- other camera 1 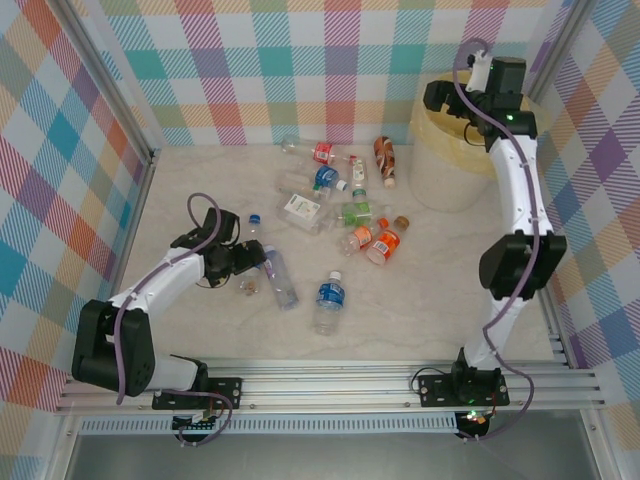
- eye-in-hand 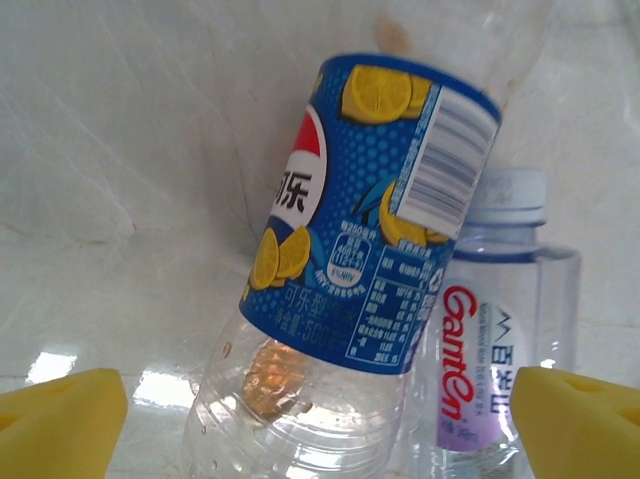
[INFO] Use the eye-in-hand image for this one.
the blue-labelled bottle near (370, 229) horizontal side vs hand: right
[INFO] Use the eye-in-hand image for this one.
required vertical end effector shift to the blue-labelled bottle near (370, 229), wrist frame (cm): 3.2 up
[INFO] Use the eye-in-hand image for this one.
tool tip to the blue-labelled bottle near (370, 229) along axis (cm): 2.0
